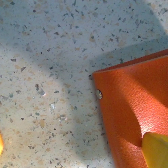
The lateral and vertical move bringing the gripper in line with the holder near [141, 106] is 0.04 m to the right and 0.02 m up.
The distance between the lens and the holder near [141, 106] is 0.09 m.
